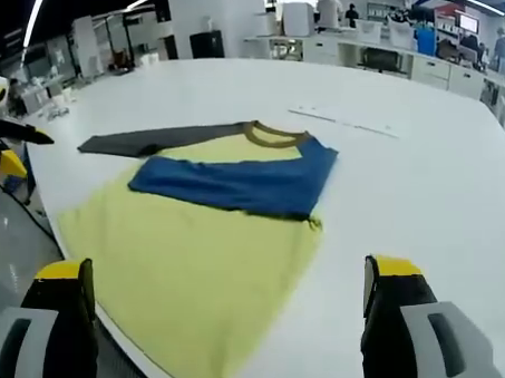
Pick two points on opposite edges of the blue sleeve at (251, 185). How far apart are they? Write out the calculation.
Actual span ~ 25.9 cm
Endpoints: (162, 195), (327, 177)
Span in pixels = sqrt((327 - 162)**2 + (195 - 177)**2) = 166 px
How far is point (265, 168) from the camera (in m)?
0.383
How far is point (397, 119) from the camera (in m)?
0.477
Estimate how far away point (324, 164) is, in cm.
36.5
